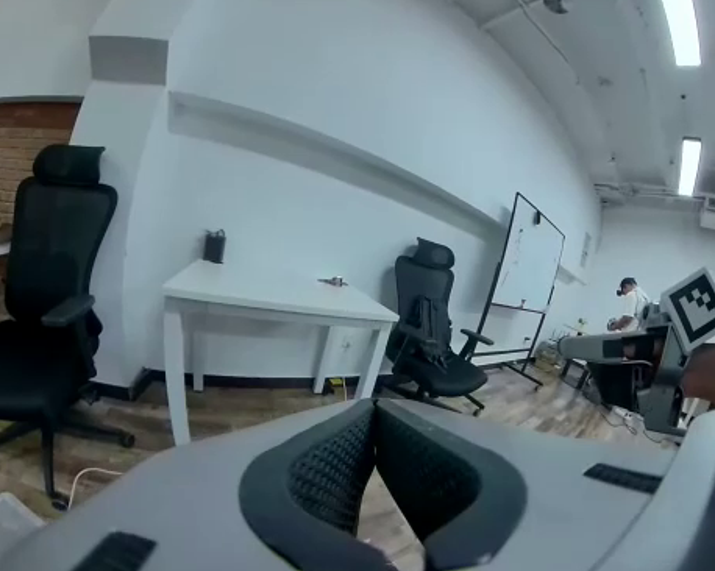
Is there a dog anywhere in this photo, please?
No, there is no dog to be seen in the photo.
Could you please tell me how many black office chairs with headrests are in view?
There are two black office chairs with headrests in view.
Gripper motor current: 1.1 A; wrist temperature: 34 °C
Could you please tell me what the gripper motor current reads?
The gripper motor current reads 1.1 A.
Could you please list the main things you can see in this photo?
I can see office chairs, a white table, a whiteboard on a stand, a person in the background, a robotic arm or gripper with a black-and-white marker, and the gripper's own dark fingers.
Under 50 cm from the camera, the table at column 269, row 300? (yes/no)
no
